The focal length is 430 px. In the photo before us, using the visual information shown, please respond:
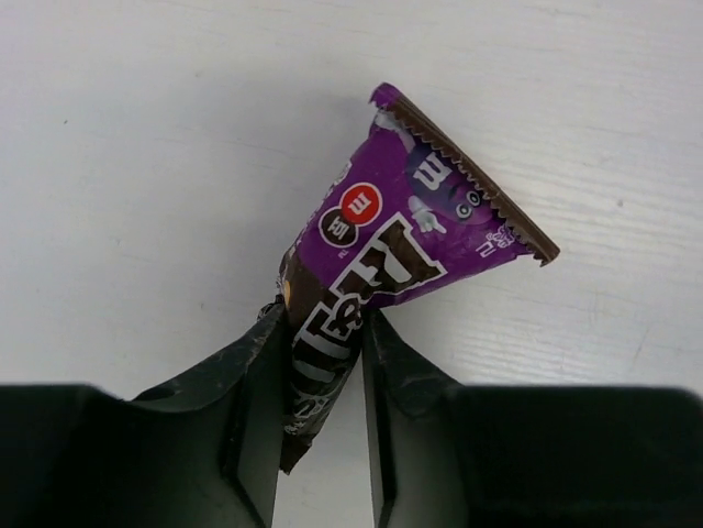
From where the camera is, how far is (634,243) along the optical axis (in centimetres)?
13.1

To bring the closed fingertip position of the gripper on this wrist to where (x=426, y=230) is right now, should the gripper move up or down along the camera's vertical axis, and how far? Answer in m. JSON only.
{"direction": "up", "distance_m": 0.026}

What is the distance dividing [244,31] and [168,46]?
2.8 cm

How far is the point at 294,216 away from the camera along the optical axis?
14.8 cm

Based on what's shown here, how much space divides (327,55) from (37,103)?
11.0 centimetres

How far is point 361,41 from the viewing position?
0.442 ft

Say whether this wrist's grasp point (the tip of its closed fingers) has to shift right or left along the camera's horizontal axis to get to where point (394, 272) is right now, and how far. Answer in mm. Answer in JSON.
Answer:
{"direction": "right", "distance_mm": 19}

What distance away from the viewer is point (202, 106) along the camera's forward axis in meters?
0.147

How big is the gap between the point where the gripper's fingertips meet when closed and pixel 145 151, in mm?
88

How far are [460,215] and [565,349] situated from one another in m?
0.065

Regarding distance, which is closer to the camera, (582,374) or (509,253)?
(509,253)

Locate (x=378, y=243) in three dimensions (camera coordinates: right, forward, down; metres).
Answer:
(0.009, 0.115, -0.007)

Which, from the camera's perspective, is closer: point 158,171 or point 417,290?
point 417,290

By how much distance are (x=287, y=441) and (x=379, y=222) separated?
75 mm

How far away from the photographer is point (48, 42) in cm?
15.3

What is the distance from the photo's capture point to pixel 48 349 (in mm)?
176

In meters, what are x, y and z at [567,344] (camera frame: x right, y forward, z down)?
(0.073, 0.139, 0.025)

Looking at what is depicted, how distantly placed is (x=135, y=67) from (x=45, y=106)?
0.040 meters

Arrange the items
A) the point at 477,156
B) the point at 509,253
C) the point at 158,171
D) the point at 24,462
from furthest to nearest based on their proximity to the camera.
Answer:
1. the point at 158,171
2. the point at 477,156
3. the point at 509,253
4. the point at 24,462

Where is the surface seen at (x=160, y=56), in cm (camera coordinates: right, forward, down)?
(-6.3, 14.7, -7.3)

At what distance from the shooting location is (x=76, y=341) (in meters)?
0.173

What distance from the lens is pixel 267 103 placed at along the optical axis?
5.64 inches

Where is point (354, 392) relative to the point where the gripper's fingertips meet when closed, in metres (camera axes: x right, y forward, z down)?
(0.009, 0.007, 0.028)

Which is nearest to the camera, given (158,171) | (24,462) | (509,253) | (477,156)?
(24,462)

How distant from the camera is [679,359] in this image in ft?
0.443

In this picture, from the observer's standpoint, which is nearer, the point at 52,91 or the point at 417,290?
the point at 417,290

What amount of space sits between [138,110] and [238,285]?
71mm
